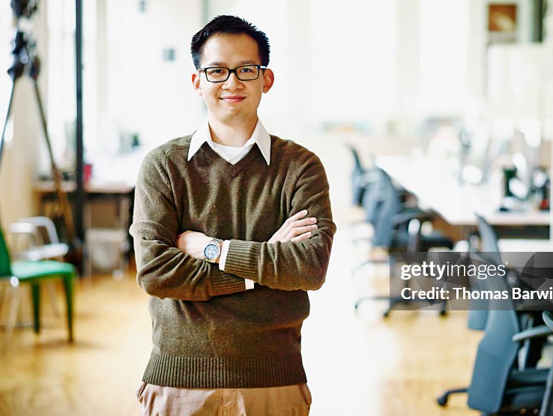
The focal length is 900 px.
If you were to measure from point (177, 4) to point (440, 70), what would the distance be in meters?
4.24

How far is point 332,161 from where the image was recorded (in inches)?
401

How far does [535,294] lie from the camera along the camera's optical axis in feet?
11.5

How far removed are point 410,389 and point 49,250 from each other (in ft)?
8.68

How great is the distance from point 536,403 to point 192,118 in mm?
7038

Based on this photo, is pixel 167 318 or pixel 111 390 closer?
pixel 167 318

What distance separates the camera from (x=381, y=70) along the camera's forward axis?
1231cm

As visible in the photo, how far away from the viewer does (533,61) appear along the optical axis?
10972mm

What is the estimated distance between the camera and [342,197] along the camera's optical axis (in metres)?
9.70

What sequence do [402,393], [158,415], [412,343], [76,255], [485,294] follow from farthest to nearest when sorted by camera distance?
1. [76,255]
2. [412,343]
3. [402,393]
4. [485,294]
5. [158,415]

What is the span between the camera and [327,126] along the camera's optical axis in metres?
12.1

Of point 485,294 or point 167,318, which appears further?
point 485,294

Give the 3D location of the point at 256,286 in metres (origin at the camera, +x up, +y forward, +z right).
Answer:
(-0.17, 1.92, -0.04)

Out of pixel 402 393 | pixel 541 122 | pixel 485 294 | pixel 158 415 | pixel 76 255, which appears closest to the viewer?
pixel 158 415

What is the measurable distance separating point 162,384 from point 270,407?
0.77ft

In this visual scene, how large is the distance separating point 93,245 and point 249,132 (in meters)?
5.80

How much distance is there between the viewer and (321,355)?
5095 millimetres

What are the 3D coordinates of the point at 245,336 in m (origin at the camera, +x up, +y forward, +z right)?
(-0.27, 1.91, -0.07)

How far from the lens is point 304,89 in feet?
39.7

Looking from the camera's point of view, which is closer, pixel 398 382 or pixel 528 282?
pixel 528 282

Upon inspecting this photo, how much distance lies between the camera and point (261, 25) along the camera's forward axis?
2.13 meters

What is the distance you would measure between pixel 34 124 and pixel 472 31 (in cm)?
698

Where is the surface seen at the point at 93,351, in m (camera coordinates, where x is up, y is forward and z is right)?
(-0.82, 5.19, -1.04)
